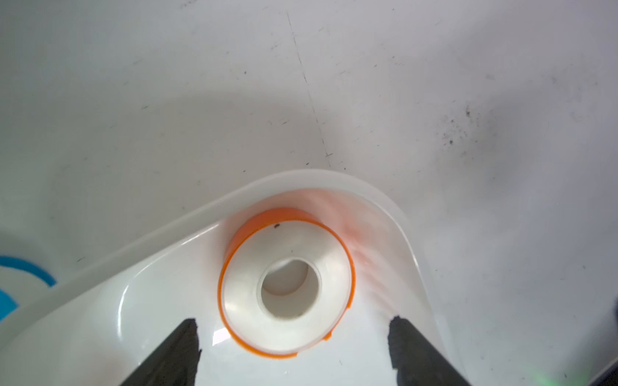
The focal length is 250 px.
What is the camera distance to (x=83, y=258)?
126 millimetres

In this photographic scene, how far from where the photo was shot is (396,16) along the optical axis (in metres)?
0.15

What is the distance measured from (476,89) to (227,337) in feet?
0.72

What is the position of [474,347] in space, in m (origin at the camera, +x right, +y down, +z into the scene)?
(0.132, 0.116, 0.203)

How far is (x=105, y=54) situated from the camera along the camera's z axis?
116 millimetres

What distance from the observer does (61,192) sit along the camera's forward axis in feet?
0.39

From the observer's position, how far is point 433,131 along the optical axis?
0.542 feet

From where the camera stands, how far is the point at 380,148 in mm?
158

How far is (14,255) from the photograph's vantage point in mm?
118

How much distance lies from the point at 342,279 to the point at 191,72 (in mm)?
128

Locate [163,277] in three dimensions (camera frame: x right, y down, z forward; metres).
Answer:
(-0.079, 0.043, 0.132)

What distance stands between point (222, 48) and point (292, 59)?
0.122ft

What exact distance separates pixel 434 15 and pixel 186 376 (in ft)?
0.70

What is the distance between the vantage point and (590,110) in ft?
0.65

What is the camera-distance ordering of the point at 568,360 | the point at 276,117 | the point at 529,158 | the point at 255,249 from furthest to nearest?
the point at 568,360, the point at 529,158, the point at 276,117, the point at 255,249

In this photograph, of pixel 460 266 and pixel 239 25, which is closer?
pixel 239 25

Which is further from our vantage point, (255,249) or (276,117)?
(276,117)
